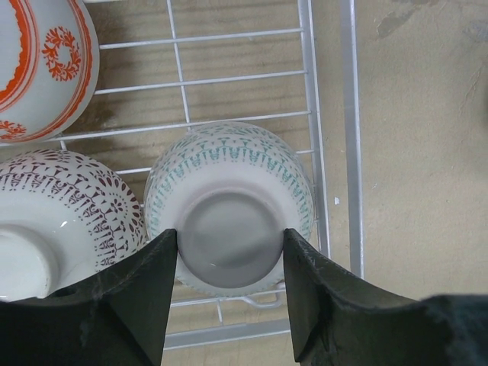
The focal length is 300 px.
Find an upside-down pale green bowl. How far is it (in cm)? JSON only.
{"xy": [229, 175], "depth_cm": 15.0}
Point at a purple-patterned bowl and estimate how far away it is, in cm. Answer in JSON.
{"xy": [61, 206], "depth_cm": 16.1}
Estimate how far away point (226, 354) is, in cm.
29.4
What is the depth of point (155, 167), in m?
0.18
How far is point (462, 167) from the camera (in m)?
0.27
